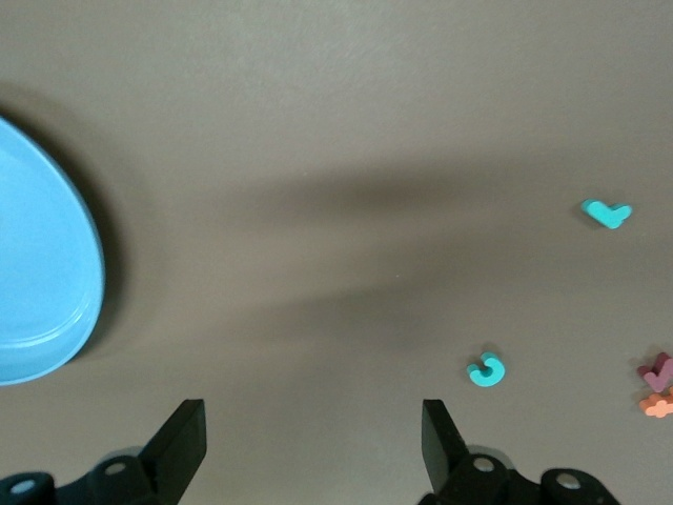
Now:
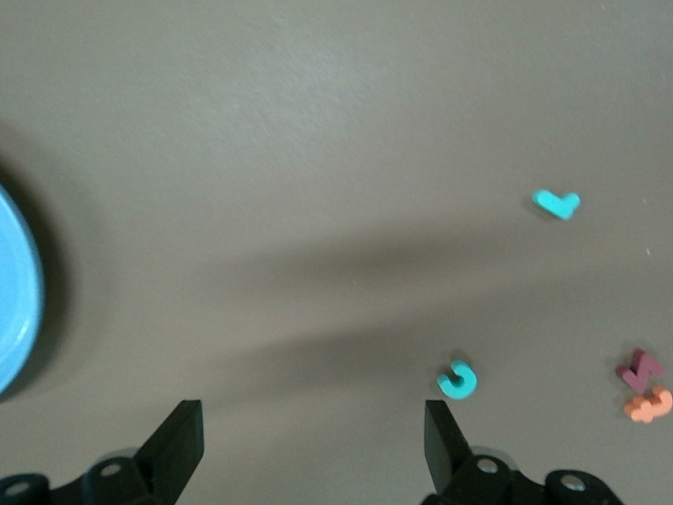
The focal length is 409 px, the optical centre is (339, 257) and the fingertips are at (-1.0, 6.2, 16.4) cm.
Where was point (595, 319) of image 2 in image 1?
[626, 323]
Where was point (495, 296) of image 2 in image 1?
[532, 296]
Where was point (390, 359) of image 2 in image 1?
[424, 347]
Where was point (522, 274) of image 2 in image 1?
[561, 277]
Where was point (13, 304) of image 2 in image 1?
[75, 280]
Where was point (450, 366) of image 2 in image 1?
[480, 357]
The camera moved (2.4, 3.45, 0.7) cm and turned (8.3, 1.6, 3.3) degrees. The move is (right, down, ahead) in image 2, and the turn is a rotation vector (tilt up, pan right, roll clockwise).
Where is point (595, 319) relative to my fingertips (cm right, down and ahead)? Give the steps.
Same point in image 1: (626, 323)
Lens distortion: small
Without the rotation = (626, 323) rotated by (-8.3, -1.6, -3.3) degrees = (623, 367)
Shift in y = 367 - 319 = 48 px
Pixels from centre = 367 - 257 = 110 px
Depth = (focal length × move down - pixels from centre × move ahead) / shift = (409 × 3.45 - 110 × 0.7) / 48 = (1411.05 - 77) / 48 = 1334.05 / 48 = 27.8 cm
Right of the camera ≈ 17.6 cm
Down from the camera ≈ 4.3 cm
Offset = (right, down, depth) - fingertips = (17.6, 4.3, 27.8) - (-1.0, 6.2, 16.4) = (18.6, -1.9, 11.4) cm
Is that point where the fingertips would close? no
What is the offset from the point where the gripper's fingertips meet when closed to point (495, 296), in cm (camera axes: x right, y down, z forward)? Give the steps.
Same point in image 1: (532, 296)
Lens distortion: small
Without the rotation = (532, 296) rotated by (-8.3, -1.6, -3.3) degrees = (526, 345)
Shift in y = 345 - 296 = 49 px
Pixels from centre = 345 - 257 = 88 px
Depth = (focal length × move down - pixels from centre × move ahead) / shift = (409 × 3.45 - 88 × 0.7) / 49 = (1411.05 - 61.6) / 49 = 1349.45 / 49 = 27.5 cm
Right of the camera = (x - centre x) × depth / focal length = (495 - 339) × 27.5 / 409 = 10.5 cm
Down from the camera = (y - centre y) × depth / focal length = (296 - 257) × 27.5 / 409 = 2.6 cm
Offset = (right, down, depth) - fingertips = (10.5, 2.6, 27.5) - (-1.0, 6.2, 16.4) = (11.5, -3.6, 11.1) cm
Is that point where the fingertips would close? no
